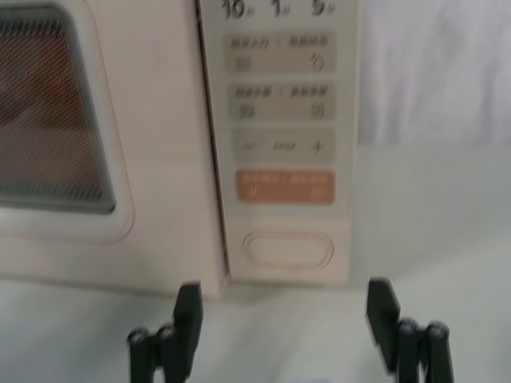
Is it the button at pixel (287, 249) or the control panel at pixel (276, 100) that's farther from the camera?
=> button
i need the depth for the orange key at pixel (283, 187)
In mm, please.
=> 247
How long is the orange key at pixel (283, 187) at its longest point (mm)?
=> 59
